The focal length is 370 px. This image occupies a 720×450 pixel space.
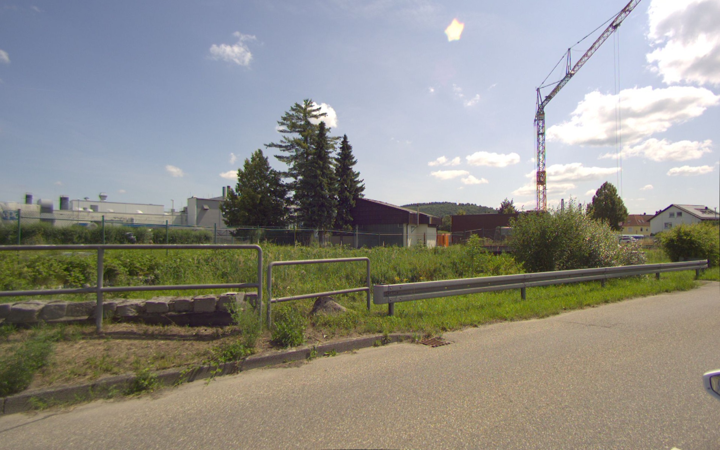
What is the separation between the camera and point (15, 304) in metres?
9.47

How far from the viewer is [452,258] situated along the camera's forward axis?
85.1 ft

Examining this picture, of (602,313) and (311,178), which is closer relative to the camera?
(602,313)

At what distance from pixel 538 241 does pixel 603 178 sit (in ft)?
225

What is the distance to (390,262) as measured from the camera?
22112 millimetres

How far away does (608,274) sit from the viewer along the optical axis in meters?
12.6

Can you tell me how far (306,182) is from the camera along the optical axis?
4175cm

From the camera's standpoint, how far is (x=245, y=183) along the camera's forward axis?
4607 centimetres

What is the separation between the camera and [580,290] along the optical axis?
8.91 m

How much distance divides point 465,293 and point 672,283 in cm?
800

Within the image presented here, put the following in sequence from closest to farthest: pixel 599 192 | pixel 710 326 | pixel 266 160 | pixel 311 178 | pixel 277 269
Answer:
1. pixel 710 326
2. pixel 277 269
3. pixel 311 178
4. pixel 266 160
5. pixel 599 192

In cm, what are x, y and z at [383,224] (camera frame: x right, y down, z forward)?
(238, -41, 4292)

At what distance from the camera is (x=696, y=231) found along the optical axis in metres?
18.4

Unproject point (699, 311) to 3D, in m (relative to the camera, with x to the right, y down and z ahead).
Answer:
(6.90, 1.65, 7.57)

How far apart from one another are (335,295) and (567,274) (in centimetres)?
1069

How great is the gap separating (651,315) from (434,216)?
126 ft

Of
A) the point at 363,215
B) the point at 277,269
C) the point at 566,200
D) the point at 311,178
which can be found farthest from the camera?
the point at 363,215

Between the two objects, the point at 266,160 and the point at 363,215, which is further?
the point at 266,160

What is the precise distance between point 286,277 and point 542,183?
68109mm

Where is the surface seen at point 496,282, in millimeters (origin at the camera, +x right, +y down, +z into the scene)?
(2946, 1152, 8143)

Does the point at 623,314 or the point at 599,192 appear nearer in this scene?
the point at 623,314

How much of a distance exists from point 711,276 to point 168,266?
2131cm

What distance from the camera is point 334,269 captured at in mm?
21109
